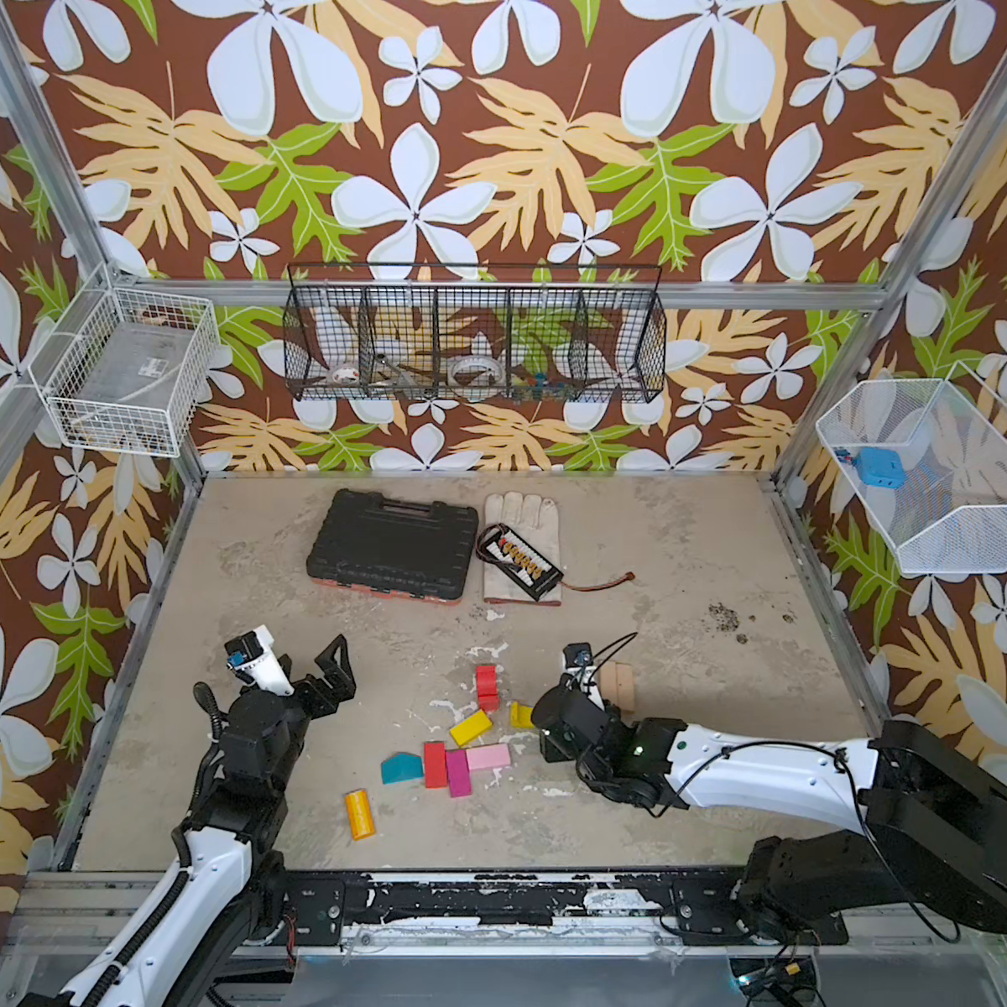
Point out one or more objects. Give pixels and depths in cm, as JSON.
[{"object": "white wire basket", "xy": [129, 380], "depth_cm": 86.4}, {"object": "blue object in basket", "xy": [882, 467], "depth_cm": 87.4}, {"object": "black tool case", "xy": [426, 550], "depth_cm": 106.2}, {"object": "magenta rectangular block", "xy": [457, 765], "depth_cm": 85.8}, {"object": "red black cable", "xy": [630, 576], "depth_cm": 106.7}, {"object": "orange cylinder block", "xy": [361, 811], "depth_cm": 82.0}]
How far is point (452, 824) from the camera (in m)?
0.826
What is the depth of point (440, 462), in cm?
126.2
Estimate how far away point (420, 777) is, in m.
0.859
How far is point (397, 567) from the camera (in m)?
1.015
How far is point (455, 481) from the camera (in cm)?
122.6
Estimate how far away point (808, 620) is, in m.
1.031
